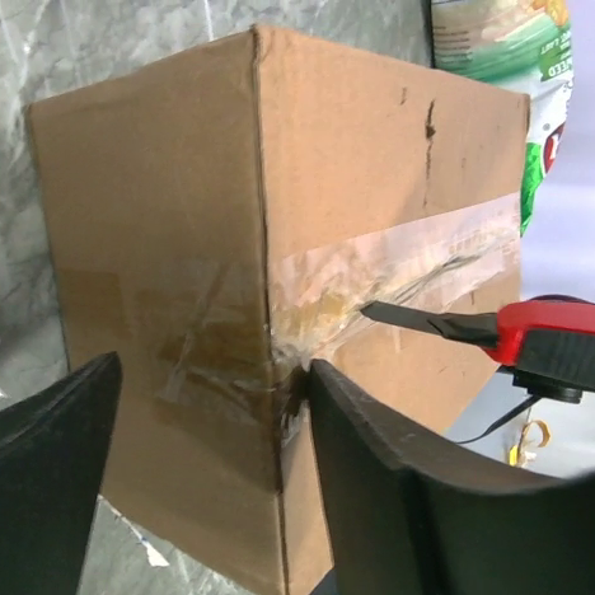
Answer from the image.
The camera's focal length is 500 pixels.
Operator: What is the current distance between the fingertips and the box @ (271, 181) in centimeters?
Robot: About 5.9cm.
